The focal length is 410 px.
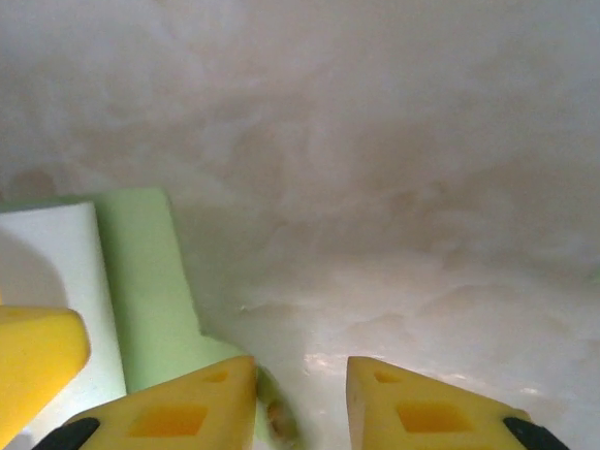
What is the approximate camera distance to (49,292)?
139 mm

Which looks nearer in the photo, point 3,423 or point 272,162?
point 3,423

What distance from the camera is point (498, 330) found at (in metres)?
0.123

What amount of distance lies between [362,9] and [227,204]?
0.075 metres

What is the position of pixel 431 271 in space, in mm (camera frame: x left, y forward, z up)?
(-41, 126, -15)

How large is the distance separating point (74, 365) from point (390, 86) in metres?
0.117

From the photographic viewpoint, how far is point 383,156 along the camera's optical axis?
124mm

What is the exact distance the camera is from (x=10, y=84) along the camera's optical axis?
160 millimetres

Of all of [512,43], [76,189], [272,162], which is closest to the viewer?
[512,43]

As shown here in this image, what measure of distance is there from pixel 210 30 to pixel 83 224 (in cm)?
8.1

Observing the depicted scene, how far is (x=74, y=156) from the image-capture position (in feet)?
0.514

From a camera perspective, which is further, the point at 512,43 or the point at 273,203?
the point at 273,203

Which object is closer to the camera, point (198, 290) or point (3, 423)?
point (3, 423)

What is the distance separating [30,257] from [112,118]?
0.057 m

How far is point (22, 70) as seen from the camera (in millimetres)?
157

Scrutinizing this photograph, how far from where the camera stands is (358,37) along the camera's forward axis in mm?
120

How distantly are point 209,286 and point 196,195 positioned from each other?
0.034 metres

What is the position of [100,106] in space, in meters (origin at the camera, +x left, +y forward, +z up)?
(0.074, 0.150, 0.044)

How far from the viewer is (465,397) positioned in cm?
7.0

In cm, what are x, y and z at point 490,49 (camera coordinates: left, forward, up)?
(-5.2, 11.1, 4.8)

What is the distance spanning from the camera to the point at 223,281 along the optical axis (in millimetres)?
148

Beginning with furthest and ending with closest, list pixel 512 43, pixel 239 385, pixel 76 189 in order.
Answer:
pixel 76 189 → pixel 512 43 → pixel 239 385

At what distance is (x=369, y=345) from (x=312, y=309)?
22 millimetres
